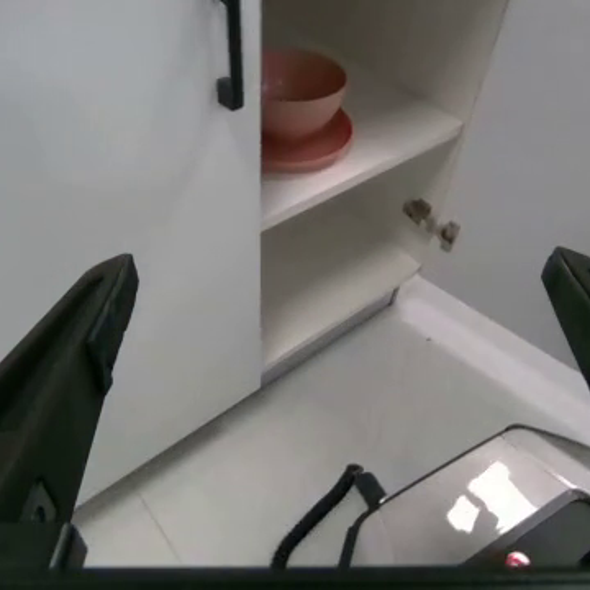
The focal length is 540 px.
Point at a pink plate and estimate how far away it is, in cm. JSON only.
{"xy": [305, 154], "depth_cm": 65.7}
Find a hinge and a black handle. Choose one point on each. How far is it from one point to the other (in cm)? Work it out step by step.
Hinge: pixel (415, 207), depth: about 89.6 cm
Black handle: pixel (230, 84), depth: about 40.5 cm
Offset in the image plane: about 23.7 cm
Depth offset = 89.6 - 40.5 = 49.1 cm
Distance = sqrt(offset in the image plane^2 + depth offset^2) = sqrt(23.7^2 + 49.1^2) = 54.5 cm
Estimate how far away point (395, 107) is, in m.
0.768
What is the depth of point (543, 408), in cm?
94.6
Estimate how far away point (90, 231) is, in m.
0.420
